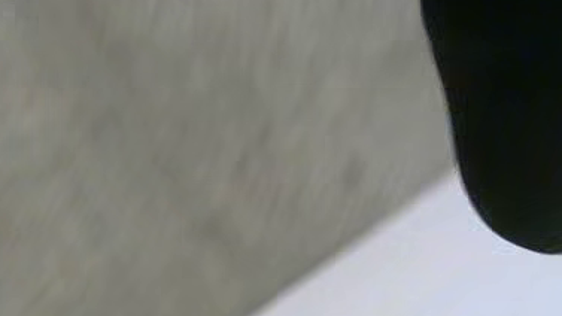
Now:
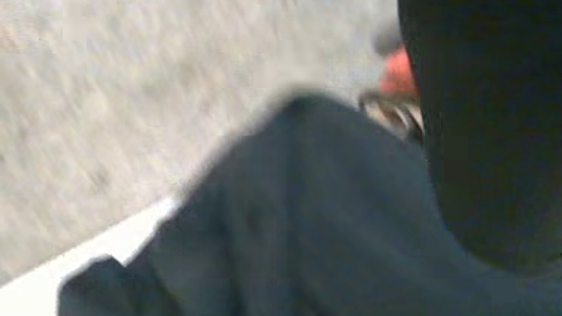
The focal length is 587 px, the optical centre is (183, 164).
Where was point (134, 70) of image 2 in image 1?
[371, 45]
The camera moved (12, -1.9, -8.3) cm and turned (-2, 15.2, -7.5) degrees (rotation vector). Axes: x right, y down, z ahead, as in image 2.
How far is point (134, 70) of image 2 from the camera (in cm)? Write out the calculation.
Match in image 1: (371, 45)
Lens distortion: small
Corrected for the turn = (371, 45) rotated by (2, -15.2, 7.5) degrees = (225, 45)
Shift in x = 225 − 134 = 91 px
Pixels from centre = 225 − 183 = 42 px
Depth = (focal length × move right − pixels from centre × move ahead) ÷ shift = (587 × 12 − 42 × (-8.3)) ÷ 91 = (7044 − (-348.6)) ÷ 91 = 7392.6 ÷ 91 = 81.2 cm
